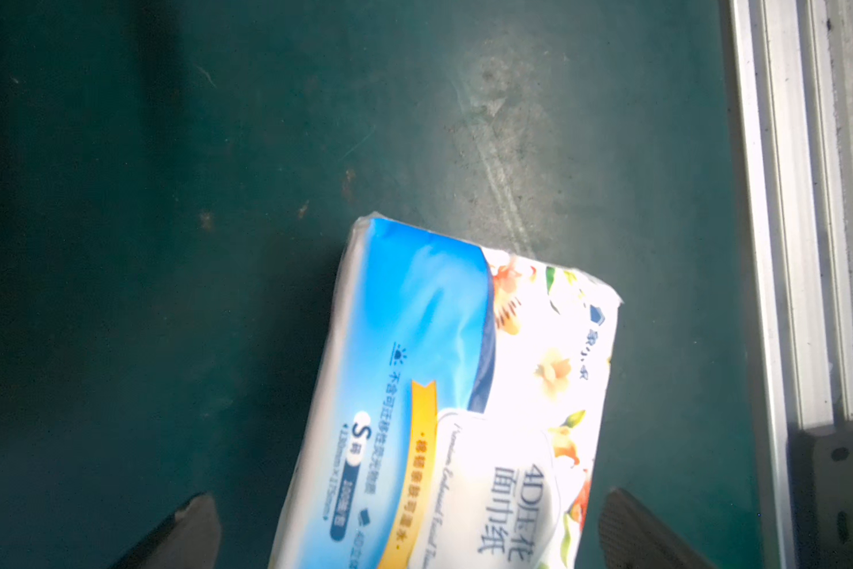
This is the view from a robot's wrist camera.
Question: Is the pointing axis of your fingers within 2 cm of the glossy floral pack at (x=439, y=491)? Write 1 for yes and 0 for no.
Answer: 1

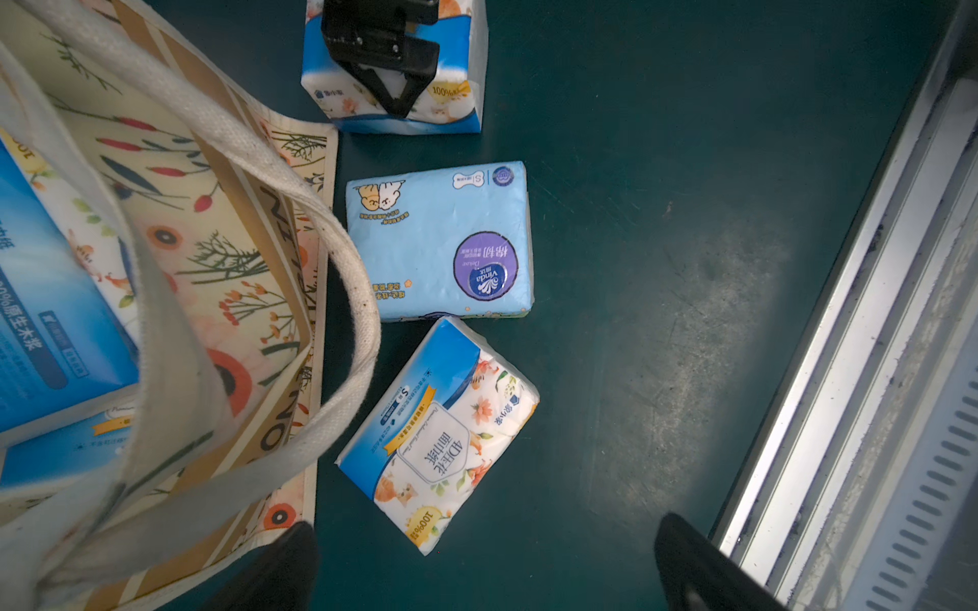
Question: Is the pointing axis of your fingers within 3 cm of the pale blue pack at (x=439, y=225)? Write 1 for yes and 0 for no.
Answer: 0

